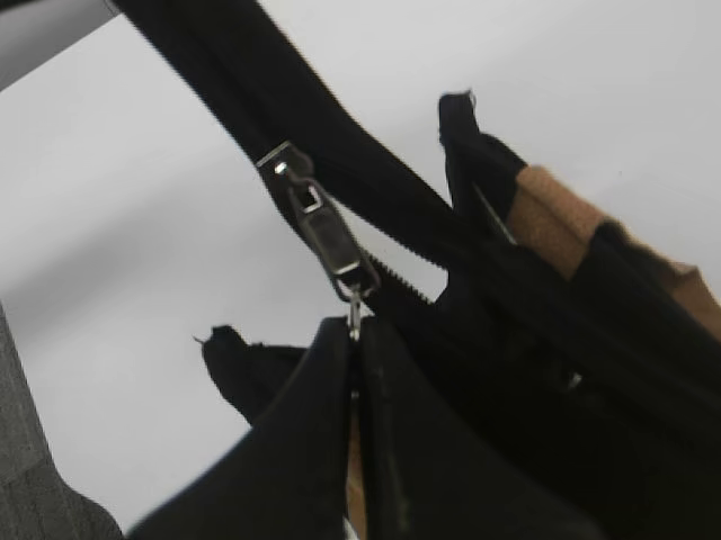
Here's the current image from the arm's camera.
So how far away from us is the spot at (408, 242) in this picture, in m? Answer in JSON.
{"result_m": 0.117}
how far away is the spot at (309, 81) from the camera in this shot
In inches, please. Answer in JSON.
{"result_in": 3.8}
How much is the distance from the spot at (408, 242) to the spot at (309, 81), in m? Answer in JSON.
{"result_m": 0.039}
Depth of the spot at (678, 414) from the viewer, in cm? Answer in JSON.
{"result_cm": 10.6}
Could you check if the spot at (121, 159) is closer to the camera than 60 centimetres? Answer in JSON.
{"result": true}
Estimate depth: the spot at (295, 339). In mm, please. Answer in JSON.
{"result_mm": 320}
